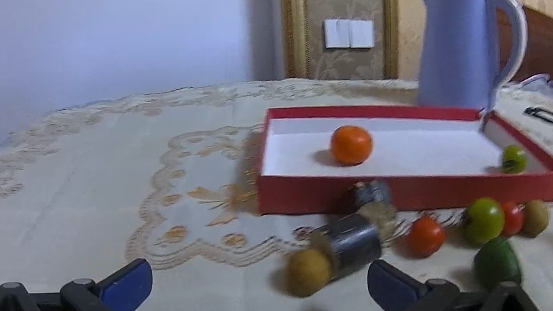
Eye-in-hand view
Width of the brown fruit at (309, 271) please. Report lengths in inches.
1.1 in
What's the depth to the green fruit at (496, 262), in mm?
159 mm
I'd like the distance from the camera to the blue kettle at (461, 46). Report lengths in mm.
427 mm
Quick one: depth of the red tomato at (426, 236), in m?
0.198 m
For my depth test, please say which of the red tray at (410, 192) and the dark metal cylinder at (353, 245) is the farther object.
the red tray
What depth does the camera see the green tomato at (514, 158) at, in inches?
10.6 in
